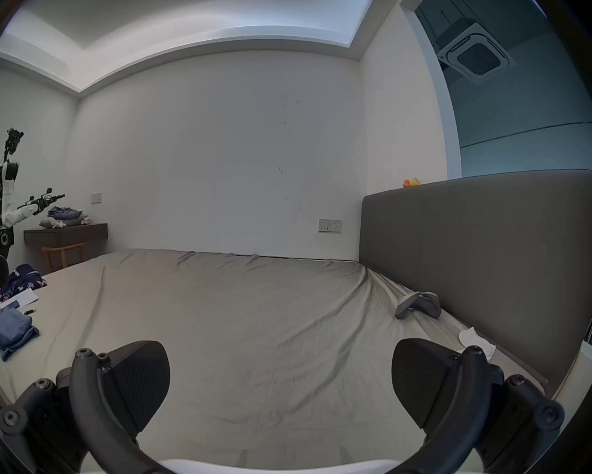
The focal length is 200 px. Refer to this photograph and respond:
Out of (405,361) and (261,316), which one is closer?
(405,361)

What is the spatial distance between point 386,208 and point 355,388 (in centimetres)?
99.8

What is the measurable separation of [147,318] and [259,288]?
1.530ft

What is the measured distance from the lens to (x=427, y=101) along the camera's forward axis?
27.51 inches

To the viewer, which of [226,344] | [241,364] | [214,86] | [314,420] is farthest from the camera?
[214,86]

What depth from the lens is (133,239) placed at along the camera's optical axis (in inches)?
52.35

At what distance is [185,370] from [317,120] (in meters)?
1.651

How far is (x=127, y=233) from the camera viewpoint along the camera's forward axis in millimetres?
1316

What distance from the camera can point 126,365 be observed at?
43mm

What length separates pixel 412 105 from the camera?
2.696 ft

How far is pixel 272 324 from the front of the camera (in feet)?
1.762

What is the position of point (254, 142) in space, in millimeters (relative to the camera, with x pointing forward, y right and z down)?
(1362, -295, -709)

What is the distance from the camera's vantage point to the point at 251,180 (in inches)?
54.82

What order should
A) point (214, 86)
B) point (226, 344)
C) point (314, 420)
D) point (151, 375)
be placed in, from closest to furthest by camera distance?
point (151, 375) < point (314, 420) < point (226, 344) < point (214, 86)

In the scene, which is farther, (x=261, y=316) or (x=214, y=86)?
(x=214, y=86)

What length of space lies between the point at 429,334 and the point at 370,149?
53.16 inches

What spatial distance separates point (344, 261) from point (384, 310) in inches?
31.87

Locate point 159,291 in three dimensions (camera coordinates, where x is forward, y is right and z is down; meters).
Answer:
(0.658, -0.547, 0.215)

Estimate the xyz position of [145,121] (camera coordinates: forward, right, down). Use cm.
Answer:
(121.8, -129.1, -104.3)

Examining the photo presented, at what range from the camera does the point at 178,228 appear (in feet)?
4.492

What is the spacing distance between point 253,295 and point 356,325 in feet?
1.313

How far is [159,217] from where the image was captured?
52.74 inches

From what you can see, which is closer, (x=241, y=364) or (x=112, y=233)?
(x=241, y=364)
